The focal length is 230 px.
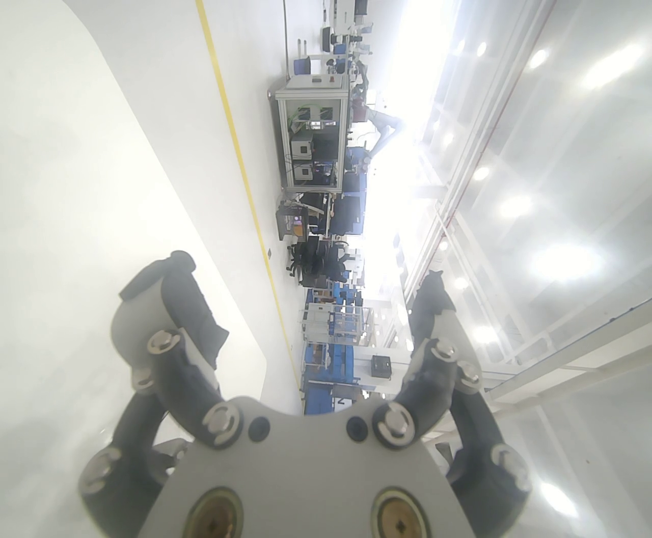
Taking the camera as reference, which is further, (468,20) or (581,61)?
(468,20)

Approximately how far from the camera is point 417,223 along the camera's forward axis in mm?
6458

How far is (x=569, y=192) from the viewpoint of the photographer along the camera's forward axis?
10.808 feet

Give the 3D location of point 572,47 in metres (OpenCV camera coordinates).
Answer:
(3.893, -3.304, 3.420)

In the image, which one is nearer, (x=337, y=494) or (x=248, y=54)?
(x=337, y=494)

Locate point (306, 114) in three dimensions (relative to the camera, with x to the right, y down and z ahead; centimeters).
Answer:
(-8.0, -180.5, 269.5)

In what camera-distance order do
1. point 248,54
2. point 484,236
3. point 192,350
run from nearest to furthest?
point 192,350
point 248,54
point 484,236

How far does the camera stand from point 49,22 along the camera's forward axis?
0.230 m

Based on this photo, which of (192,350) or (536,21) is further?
(536,21)

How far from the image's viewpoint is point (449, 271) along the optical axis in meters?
5.852

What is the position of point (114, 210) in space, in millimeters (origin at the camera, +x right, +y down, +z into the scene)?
(-257, -73, 293)

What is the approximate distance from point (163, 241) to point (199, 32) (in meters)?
1.704

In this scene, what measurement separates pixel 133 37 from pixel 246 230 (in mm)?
1397

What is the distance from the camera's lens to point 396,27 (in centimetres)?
530.9

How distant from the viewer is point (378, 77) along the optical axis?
5704 mm

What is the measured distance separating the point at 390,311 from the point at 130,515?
22.739 feet

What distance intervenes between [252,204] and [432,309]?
7.818ft

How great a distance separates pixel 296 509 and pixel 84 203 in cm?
35.3

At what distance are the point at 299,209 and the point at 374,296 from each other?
14.446 ft

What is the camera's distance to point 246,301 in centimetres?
232.8

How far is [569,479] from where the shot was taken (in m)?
3.249

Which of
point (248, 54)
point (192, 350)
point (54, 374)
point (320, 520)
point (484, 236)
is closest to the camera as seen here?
point (320, 520)

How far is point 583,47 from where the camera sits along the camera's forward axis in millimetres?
3265
